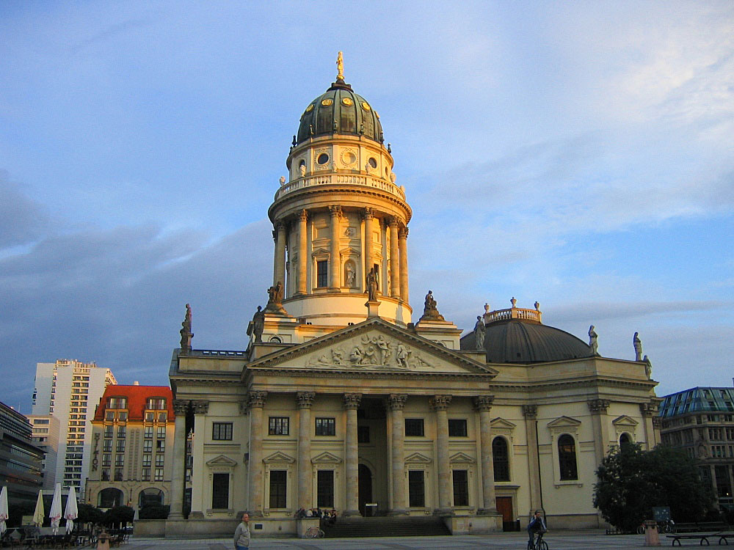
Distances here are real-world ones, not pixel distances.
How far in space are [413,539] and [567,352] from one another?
24.7m

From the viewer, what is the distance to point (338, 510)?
52.6m

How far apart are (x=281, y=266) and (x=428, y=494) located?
24192 mm

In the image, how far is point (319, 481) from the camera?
53125 millimetres

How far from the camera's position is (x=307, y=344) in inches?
2079

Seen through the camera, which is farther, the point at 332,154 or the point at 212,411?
the point at 332,154

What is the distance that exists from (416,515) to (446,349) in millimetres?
11696

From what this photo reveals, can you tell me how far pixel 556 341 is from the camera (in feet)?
212

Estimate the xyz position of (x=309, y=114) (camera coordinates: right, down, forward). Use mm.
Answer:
(-5378, -15037, 71688)

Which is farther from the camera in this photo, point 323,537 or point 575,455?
point 575,455

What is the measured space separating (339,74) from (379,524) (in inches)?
1736

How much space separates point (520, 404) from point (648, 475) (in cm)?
1486

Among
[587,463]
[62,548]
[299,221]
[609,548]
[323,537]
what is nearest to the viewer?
[609,548]

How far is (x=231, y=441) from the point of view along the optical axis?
178 ft

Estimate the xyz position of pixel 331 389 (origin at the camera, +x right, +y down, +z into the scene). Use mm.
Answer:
(-2461, 7890, 53094)

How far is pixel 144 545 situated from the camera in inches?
1603

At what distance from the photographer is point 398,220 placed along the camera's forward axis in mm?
68875

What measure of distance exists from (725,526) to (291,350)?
93.2 ft

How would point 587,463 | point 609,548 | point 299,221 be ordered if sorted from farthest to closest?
1. point 299,221
2. point 587,463
3. point 609,548

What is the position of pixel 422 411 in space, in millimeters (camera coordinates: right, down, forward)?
(4027, 9894, 55812)

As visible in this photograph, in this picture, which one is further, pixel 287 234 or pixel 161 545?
pixel 287 234

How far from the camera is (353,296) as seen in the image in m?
62.8

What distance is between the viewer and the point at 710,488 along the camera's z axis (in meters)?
49.1
